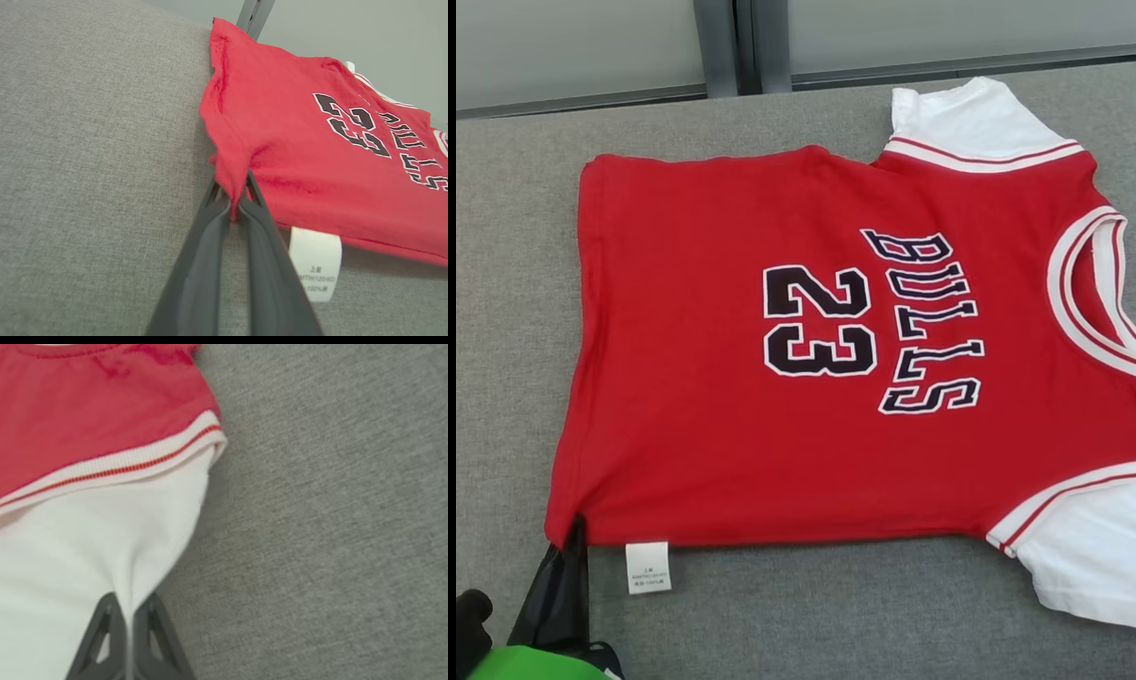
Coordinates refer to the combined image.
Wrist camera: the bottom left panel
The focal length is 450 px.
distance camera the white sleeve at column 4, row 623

0.123 meters

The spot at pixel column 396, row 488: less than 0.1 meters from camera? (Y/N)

N

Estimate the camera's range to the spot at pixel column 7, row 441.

0.175 meters

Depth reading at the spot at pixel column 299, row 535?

0.142 meters

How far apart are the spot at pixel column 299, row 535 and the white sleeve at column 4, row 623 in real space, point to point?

0.093 meters

